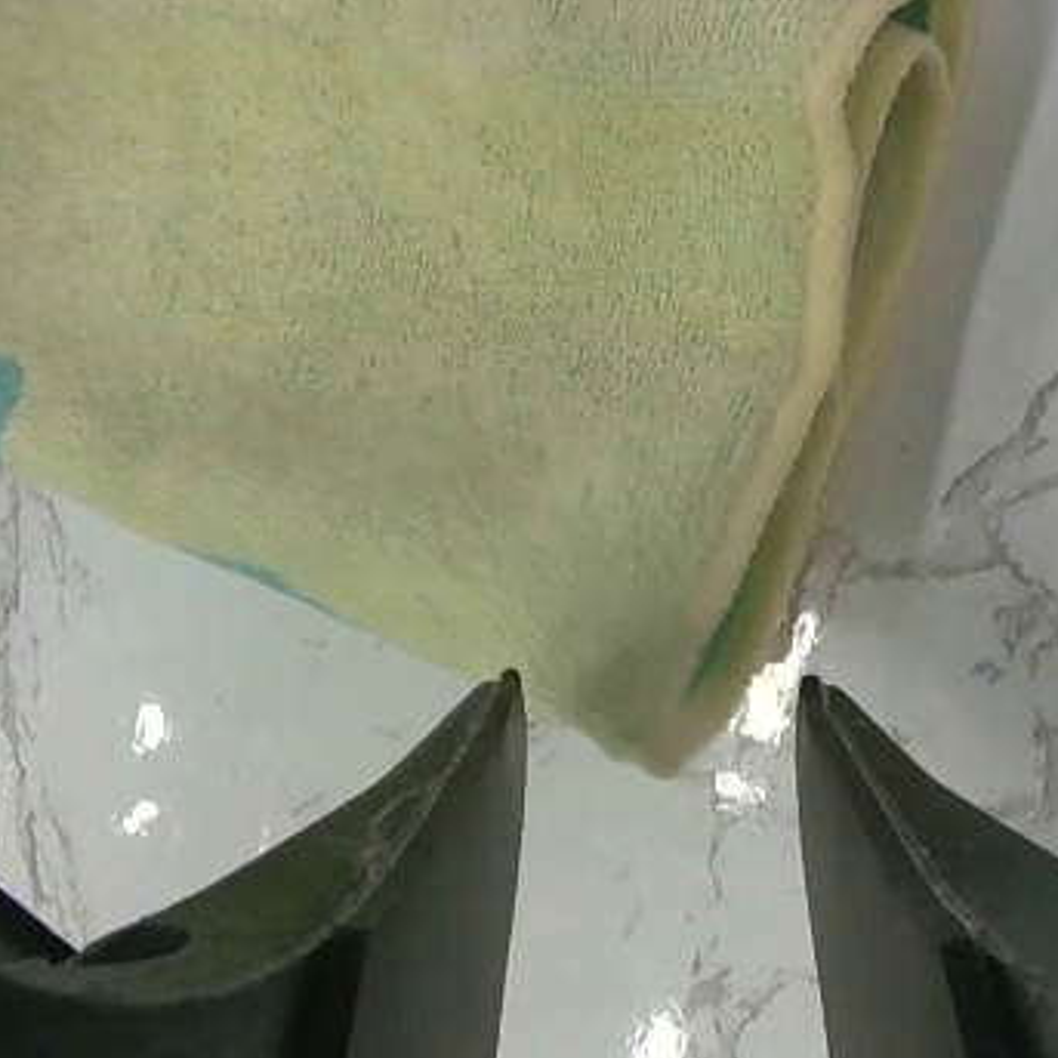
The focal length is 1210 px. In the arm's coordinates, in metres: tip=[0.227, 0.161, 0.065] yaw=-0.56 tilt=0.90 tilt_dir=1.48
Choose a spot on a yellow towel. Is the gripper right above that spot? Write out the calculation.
Yellow towel: at (421, 239)
Going straight down, the gripper lands at: (783, 660)
Gap right in the picture ≈ -0.062 m
Gap up in the picture ≈ 0.066 m
Picture right, in the arm's axes = (cos(yaw), sin(yaw)) = (cos(-0.56), sin(-0.56)) = (0.847, -0.531)
Picture up, in the arm's axes = (-sin(yaw), cos(yaw)) = (0.531, 0.847)
Move = gap right * picture right + gap up * picture up = -0.062 * (0.847, -0.531) + 0.066 * (0.531, 0.847) = (-0.017, 0.089) m
New position = tip + move = (0.227, 0.161) + (-0.017, 0.089) = (0.210, 0.250) m
Length of the move = sqrt((-0.017)^2 + 0.089^2) = 0.091 m
Lined up (within 0.02 m)? 0.091 >= 0.02, so no
